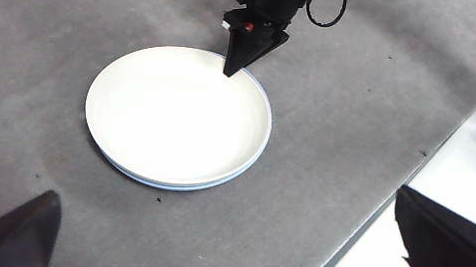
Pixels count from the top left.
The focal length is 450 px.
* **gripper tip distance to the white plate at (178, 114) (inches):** 16.1
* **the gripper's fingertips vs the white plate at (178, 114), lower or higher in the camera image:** lower
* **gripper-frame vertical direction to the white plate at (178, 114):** down
